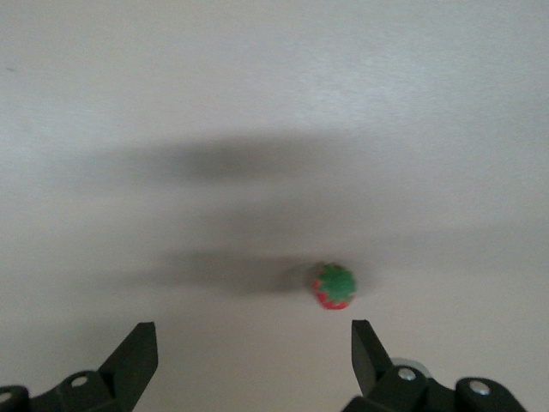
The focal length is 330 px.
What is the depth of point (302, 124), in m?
0.235
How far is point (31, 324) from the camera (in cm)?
29.6
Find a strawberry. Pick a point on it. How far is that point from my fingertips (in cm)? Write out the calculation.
Where the fingertips would meet: at (254, 328), depth ≈ 16.4 cm
Strawberry: at (335, 286), depth ≈ 25.3 cm
Ahead = object depth − fingertip depth = 25.3 − 16.4 = 8.9 cm
Right of the fingertips ≈ 5.6 cm
Down from the fingertips ≈ 0.0 cm
Total distance = √(ahead² + right² + down²) = √(8.9² + 5.6² + 0.0²) = 10.5 cm
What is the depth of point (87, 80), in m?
0.237
